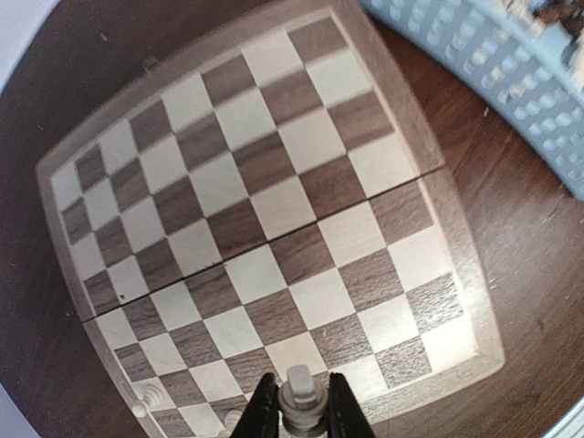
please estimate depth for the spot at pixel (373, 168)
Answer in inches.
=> ~6.5 in
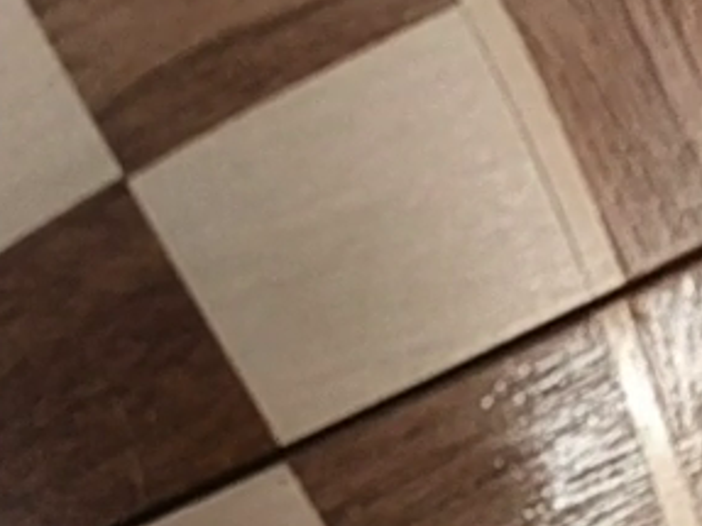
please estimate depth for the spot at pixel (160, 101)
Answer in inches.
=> ~2.6 in
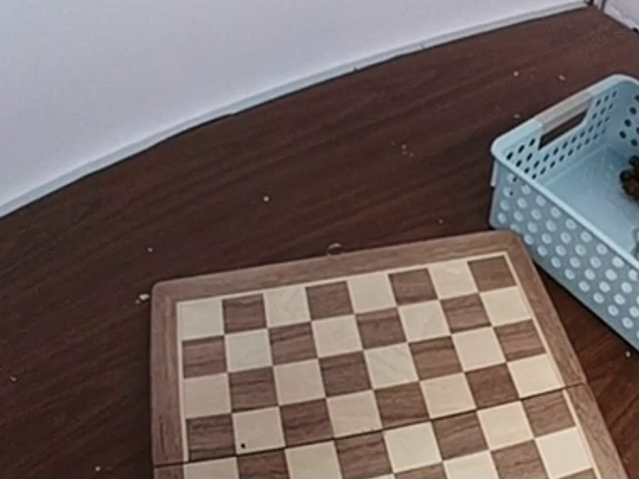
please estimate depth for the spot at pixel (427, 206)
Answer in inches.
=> ~19.3 in
